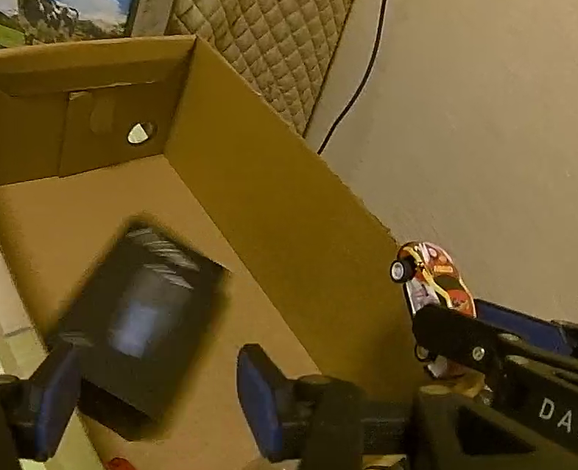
which is nearer, the spot at pixel (414,134) or the spot at pixel (314,146)
Answer in JSON. -> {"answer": "spot at pixel (414,134)"}
which is nearer, the spot at pixel (11,68) or the spot at pixel (297,17)
Answer in JSON. -> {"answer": "spot at pixel (11,68)"}
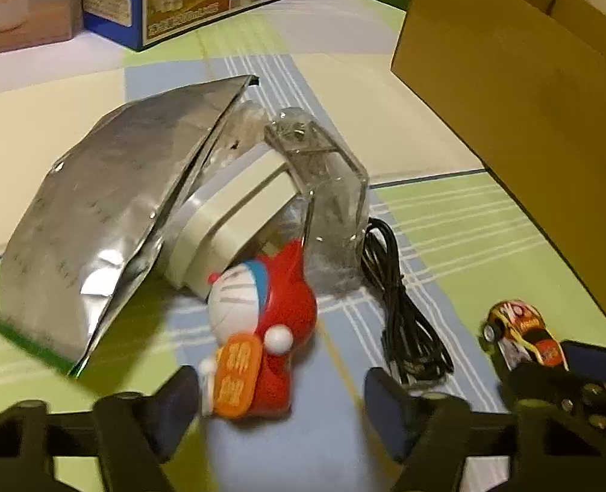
which is nearer, the spot at pixel (398,326) or the spot at pixel (38,408)
Answer in JSON. -> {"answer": "spot at pixel (38,408)"}
which is nearer, the spot at pixel (214,97) or the spot at pixel (548,414)
Answer in JSON. -> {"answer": "spot at pixel (548,414)"}
